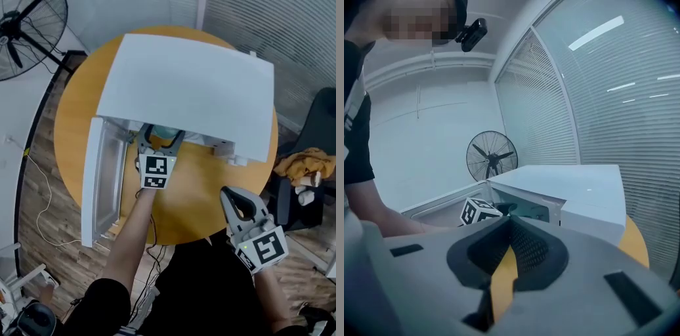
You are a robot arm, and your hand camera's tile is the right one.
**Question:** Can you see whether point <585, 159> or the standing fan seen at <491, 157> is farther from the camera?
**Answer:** the standing fan seen at <491, 157>

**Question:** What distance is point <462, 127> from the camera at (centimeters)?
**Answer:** 141.2 centimeters

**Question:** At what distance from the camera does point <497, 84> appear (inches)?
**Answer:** 51.8 inches

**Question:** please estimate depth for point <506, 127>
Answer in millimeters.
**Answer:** 1454 millimeters

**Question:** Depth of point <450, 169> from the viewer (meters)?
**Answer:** 1.374 meters

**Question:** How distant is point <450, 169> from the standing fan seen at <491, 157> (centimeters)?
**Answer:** 69.5 centimeters

